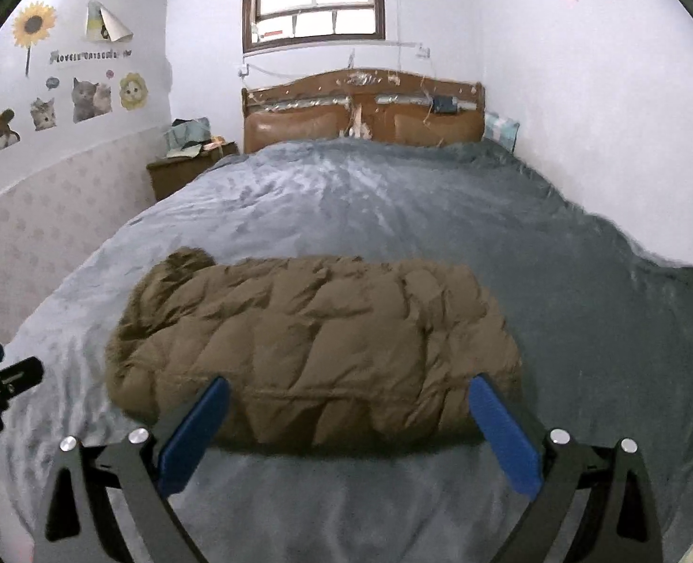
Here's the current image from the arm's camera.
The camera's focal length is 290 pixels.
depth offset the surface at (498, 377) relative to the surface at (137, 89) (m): -1.119
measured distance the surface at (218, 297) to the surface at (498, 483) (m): 0.411
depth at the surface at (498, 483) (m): 0.223
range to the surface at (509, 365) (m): 0.271
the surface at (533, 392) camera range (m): 0.307
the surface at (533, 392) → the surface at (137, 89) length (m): 2.632
